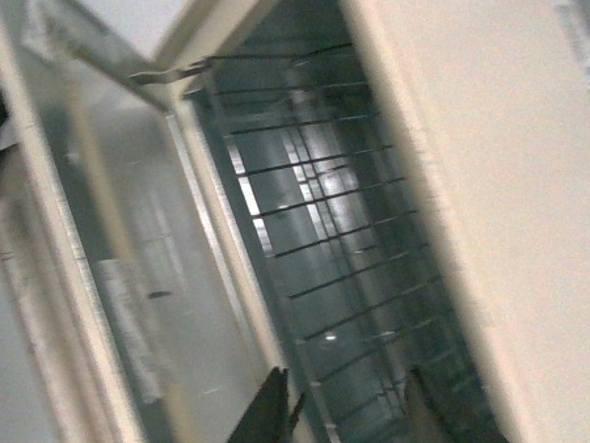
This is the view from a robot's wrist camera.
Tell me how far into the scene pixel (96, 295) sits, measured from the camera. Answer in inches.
About 6.4 inches.
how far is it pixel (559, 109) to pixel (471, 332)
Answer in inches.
About 5.8 inches.
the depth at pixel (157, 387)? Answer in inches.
About 6.9 inches.
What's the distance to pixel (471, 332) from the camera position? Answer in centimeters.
About 18.8 centimeters.
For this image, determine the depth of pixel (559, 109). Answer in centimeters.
About 27.2 centimeters.
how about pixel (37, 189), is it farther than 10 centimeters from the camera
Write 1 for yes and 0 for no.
1
